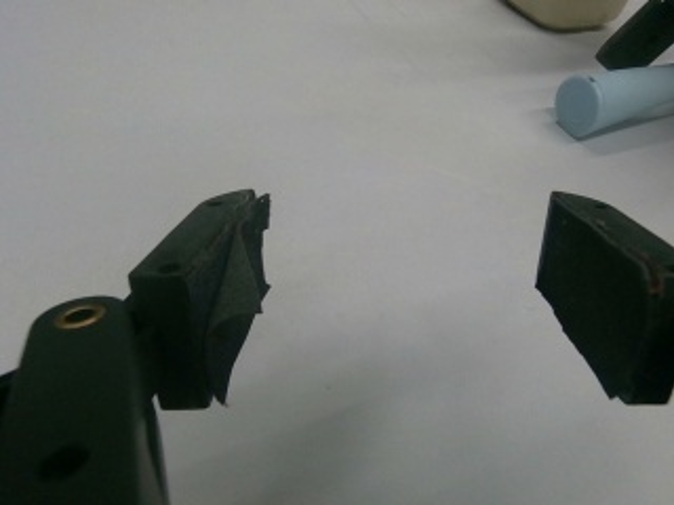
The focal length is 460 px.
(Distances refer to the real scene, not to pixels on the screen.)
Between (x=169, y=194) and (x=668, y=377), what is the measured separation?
0.551 feet

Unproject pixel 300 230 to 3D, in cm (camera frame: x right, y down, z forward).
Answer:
(-1.3, -0.8, 17.5)

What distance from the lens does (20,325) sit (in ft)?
0.464

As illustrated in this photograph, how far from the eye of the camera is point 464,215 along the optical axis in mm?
188

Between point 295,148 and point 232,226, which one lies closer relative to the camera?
point 232,226

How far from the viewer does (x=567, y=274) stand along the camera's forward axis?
92 mm

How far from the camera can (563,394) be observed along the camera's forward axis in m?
0.138

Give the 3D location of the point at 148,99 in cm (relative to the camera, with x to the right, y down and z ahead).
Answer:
(-8.7, -7.1, 22.2)

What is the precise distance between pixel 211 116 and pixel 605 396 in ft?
0.646

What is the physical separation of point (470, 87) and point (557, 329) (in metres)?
0.163

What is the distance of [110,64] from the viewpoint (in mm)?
239

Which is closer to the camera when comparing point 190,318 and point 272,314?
point 190,318

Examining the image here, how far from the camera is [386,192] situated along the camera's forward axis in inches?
7.61

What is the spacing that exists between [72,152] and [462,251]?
0.160 meters

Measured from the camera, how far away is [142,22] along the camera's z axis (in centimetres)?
27.2

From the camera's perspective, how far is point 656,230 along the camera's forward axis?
19.2 cm

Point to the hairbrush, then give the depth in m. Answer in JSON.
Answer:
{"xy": [647, 89], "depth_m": 0.231}

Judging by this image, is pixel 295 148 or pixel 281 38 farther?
pixel 281 38
